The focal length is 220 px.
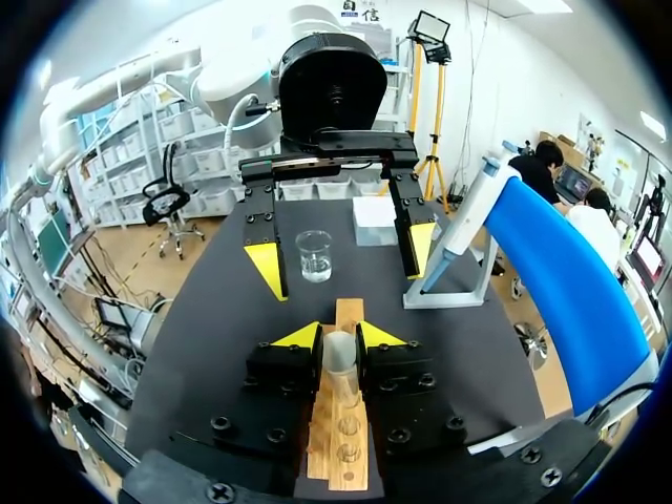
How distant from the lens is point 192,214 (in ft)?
6.595

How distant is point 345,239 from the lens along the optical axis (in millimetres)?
536

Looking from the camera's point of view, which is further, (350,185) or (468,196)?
(350,185)

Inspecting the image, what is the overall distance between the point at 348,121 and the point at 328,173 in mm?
47

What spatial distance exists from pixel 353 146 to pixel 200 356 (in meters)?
0.381

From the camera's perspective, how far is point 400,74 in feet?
4.960

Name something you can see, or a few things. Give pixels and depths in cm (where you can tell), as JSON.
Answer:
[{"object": "tube", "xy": [340, 355]}, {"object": "grey pipette", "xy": [463, 230], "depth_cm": 22.2}]

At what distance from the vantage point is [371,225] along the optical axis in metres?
0.481

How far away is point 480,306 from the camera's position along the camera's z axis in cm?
35.9

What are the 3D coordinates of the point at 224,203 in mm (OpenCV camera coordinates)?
(-1116, -404, 1900)

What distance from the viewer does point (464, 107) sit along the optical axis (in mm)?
1753

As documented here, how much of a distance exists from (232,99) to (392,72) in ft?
6.768

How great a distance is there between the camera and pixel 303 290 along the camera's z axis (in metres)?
0.413

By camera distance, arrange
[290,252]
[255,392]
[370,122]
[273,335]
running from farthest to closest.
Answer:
[290,252]
[273,335]
[370,122]
[255,392]

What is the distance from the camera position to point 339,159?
0.509ft

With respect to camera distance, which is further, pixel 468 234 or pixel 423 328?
pixel 423 328

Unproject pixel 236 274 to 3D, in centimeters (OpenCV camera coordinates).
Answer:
(-22.5, 6.4, 44.3)

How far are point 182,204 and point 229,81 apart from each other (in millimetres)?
1771
